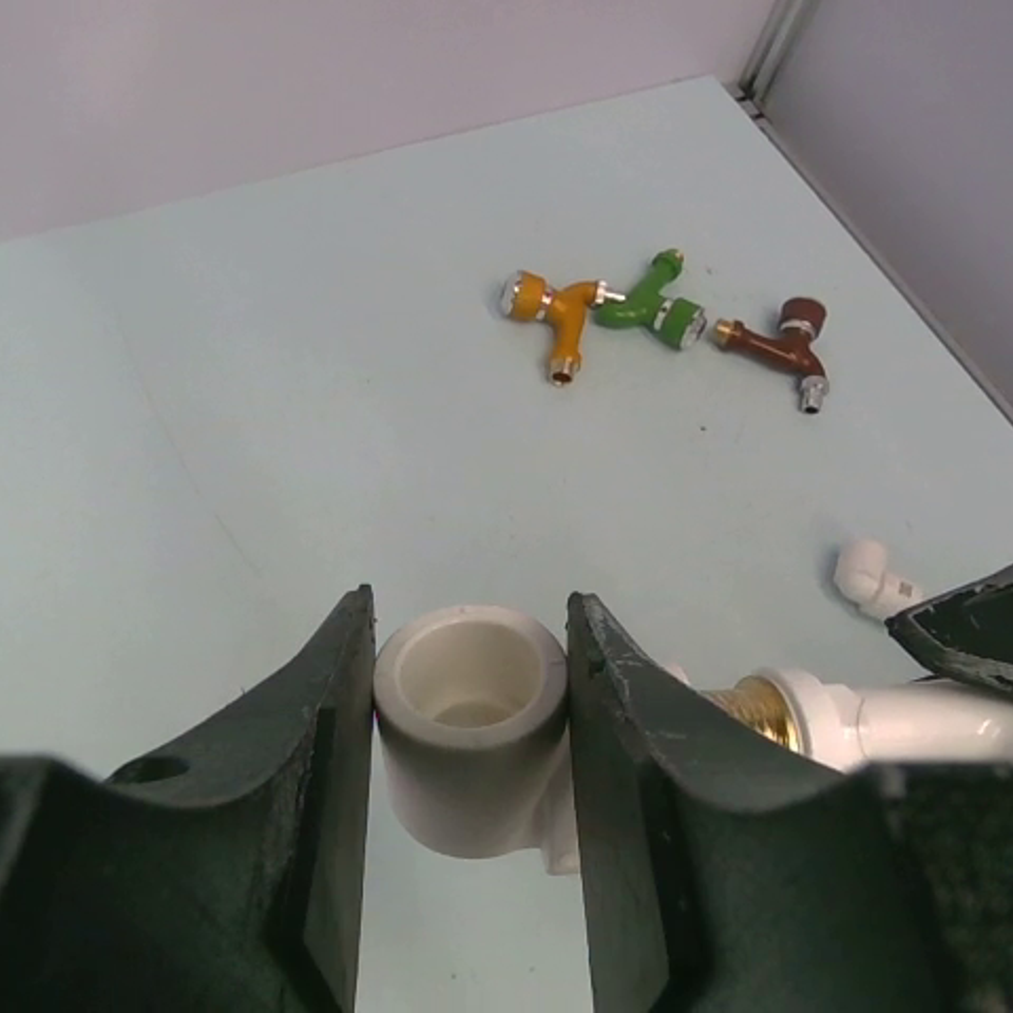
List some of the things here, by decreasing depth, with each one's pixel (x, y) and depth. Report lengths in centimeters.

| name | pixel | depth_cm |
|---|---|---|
| brown pipe fitting | [803, 319] | 71.2 |
| green pipe fitting | [678, 323] | 68.9 |
| orange pipe fitting | [526, 296] | 67.8 |

